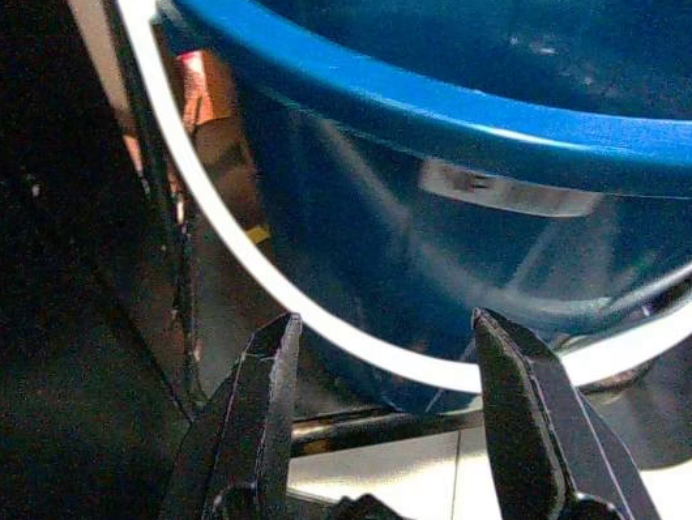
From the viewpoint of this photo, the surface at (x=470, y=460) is 75 centimeters away.
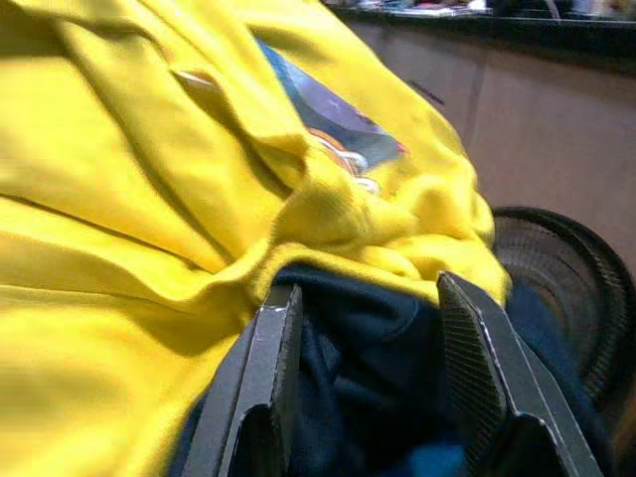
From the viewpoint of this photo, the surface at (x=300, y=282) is 11 centimeters away.
